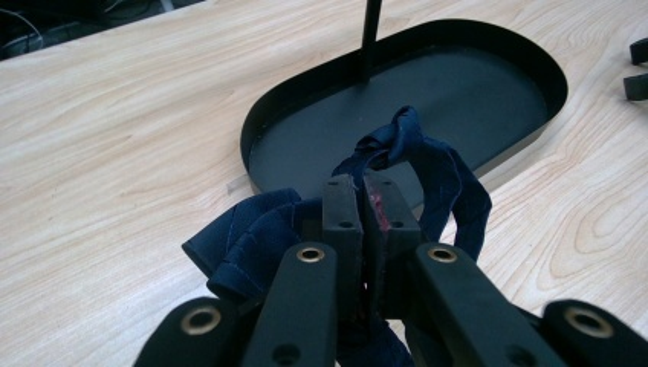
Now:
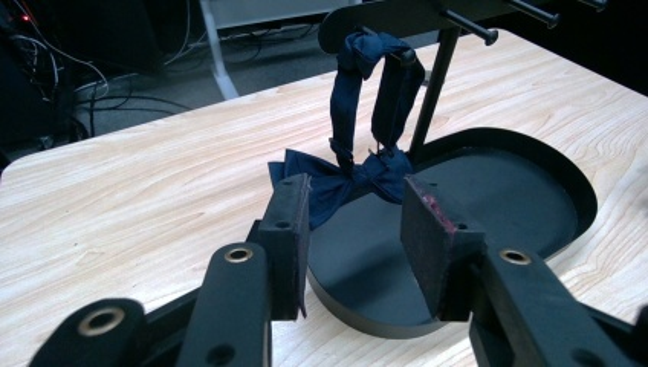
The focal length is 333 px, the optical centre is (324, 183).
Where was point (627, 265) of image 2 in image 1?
[596, 151]
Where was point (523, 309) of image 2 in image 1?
on the gripper
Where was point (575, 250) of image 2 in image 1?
[544, 141]
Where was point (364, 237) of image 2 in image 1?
[316, 145]
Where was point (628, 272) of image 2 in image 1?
[598, 158]
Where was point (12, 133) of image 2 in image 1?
out of view
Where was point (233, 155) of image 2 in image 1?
[164, 72]
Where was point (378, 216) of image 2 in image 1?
[331, 122]
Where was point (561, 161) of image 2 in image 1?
[533, 52]
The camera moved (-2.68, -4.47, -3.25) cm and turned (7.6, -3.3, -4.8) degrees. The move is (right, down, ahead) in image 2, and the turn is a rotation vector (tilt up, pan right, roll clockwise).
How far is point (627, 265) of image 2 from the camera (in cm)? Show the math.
In image 1: (596, 151)
Lens distortion: small
Corrected for the turn = (596, 151) rotated by (-7.6, 3.3, 4.8) degrees = (630, 220)
Parallax in y = 220 - 265 = -45 px
Pixels from centre = 220 - 183 = 37 px
Depth = (focal length · move down - pixels from centre · move ahead) / parallax = (333 · (-4.47) - 37 · (-3.25)) / (-45) = (-1488.51 - (-120.25)) / (-45) = -1368.26 / (-45) = 30.4 cm
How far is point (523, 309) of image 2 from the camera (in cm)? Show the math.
In image 1: it moves with the camera, so can't triangulate
Depth ≈ 5.4 cm
